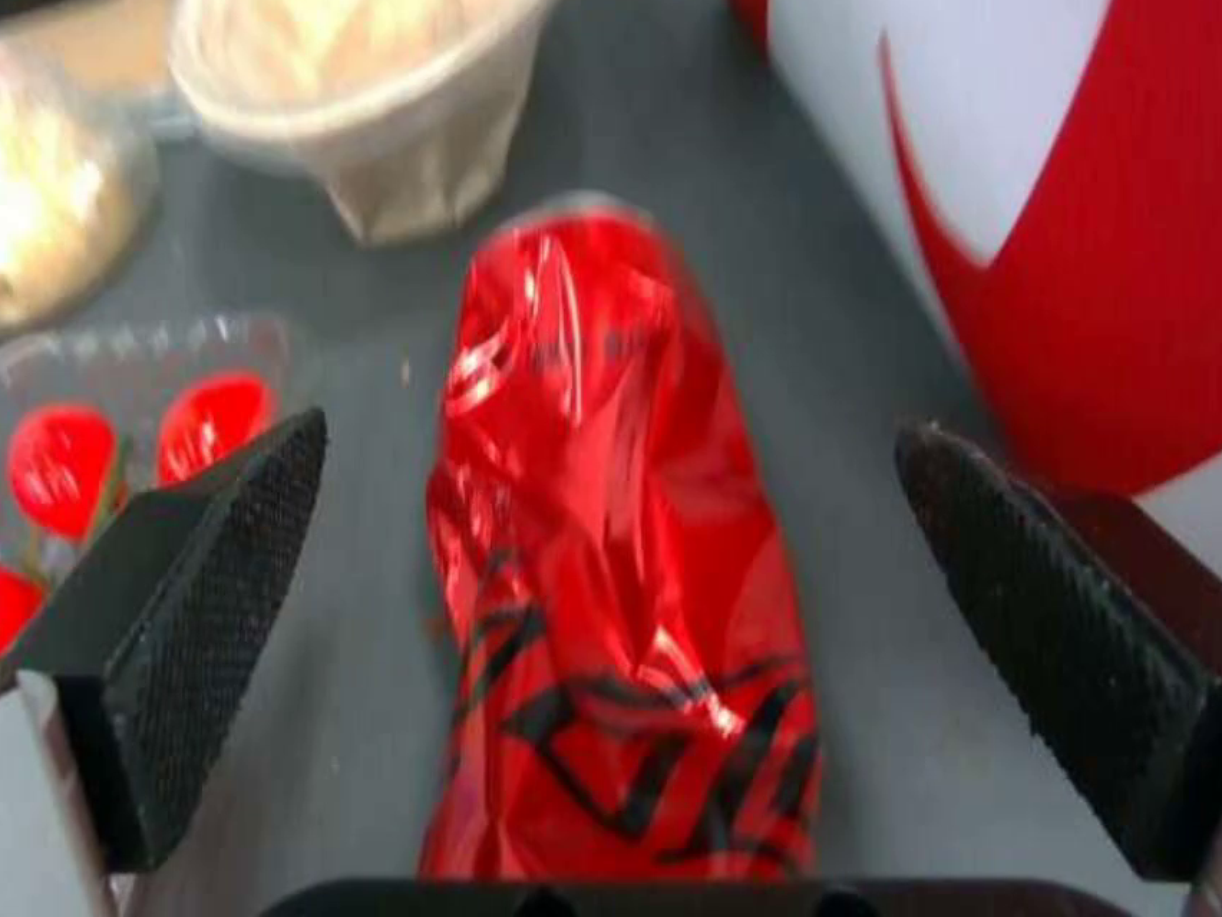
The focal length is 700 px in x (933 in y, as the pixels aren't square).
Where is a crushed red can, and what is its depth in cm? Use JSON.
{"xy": [634, 732], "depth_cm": 11.0}
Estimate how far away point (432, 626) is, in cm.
17.1
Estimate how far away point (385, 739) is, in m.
0.158
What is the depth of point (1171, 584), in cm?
7.7
